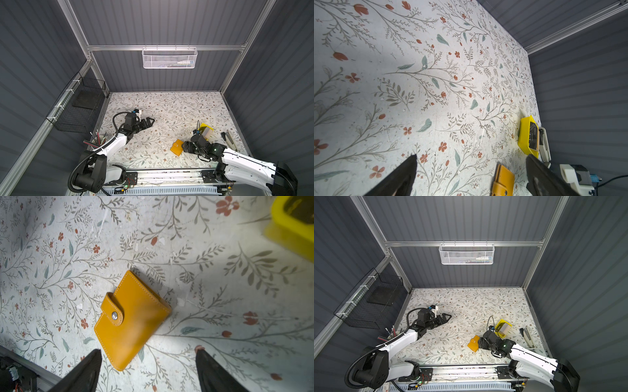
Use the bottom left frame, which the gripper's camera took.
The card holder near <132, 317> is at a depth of 138 mm.
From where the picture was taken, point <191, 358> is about 134 mm away.
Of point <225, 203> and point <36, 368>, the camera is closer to point <225, 203>.
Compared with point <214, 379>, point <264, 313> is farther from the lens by 33 mm.
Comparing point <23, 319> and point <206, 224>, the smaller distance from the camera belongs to point <206, 224>.
